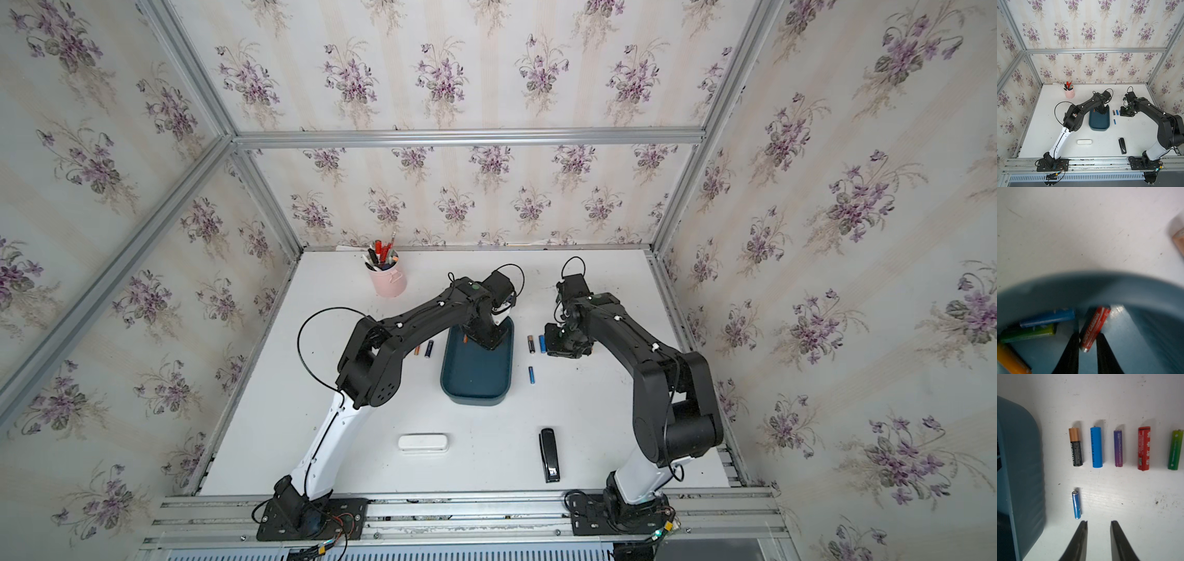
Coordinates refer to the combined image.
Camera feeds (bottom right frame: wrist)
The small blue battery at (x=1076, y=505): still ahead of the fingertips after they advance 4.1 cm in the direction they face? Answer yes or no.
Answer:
yes
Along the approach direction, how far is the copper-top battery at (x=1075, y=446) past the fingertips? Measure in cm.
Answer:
7.3 cm
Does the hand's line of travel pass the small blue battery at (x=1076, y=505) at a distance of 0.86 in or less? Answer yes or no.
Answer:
no
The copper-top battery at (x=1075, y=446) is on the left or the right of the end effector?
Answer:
left
